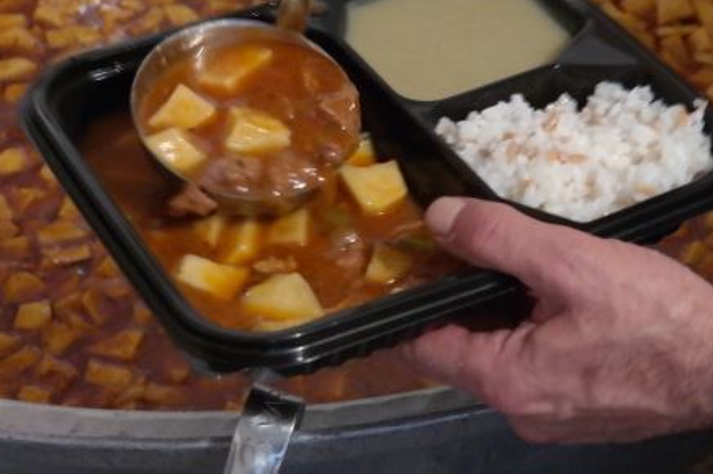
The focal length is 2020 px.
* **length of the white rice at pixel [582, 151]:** 97 mm
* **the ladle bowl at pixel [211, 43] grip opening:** 77 mm
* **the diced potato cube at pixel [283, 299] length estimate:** 26 mm
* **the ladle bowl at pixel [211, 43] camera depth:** 745 mm
